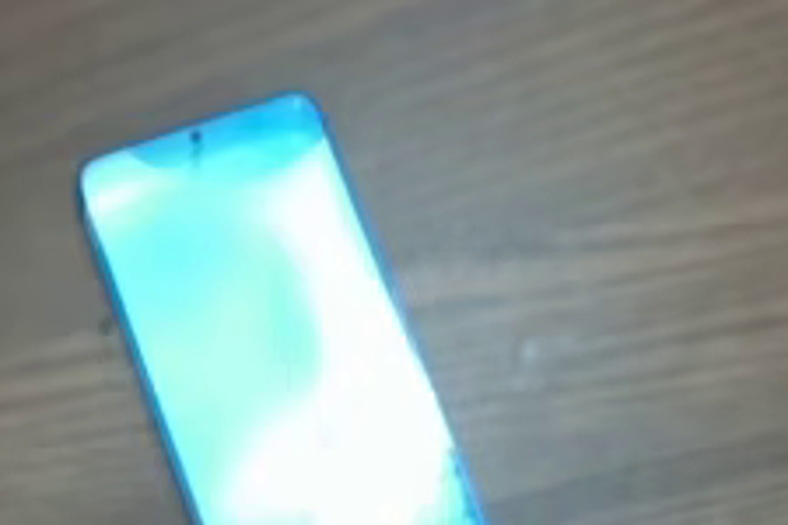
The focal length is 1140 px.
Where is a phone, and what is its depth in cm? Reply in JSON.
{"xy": [288, 390], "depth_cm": 32.1}
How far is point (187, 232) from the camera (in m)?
0.323
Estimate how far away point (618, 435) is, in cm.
33.7
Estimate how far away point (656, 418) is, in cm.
33.9
